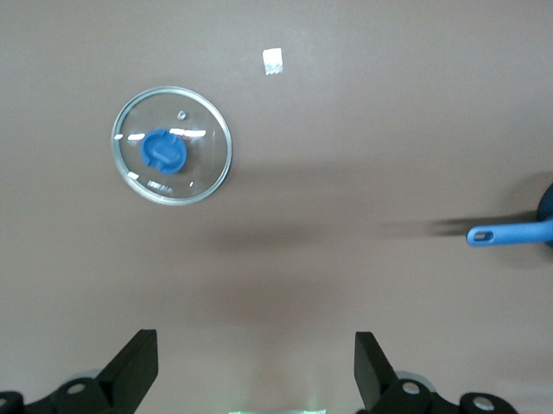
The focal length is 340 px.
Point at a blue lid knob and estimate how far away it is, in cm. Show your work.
Position in the image: (162, 148)
Edges: (142, 140), (185, 162)
Span in pixels = √((185 - 142)² + (162 - 140)²) = 48 px
Physical span ≈ 6.4 cm
Depth = focal length × physical span / span in pixels = 340 × 6.4 / 48 = 45.3 cm
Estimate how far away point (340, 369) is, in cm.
63.3
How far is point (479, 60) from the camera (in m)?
0.47
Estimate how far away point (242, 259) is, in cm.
55.4
